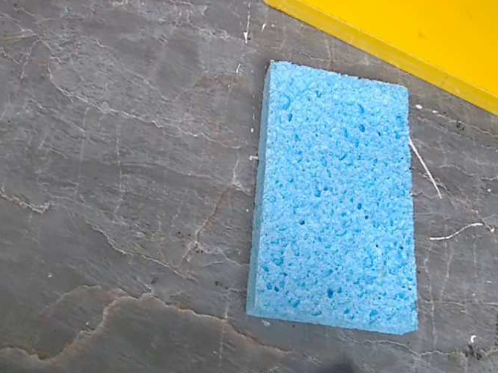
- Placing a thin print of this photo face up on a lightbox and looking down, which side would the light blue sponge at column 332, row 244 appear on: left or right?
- Right.
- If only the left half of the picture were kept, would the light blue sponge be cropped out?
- Yes.
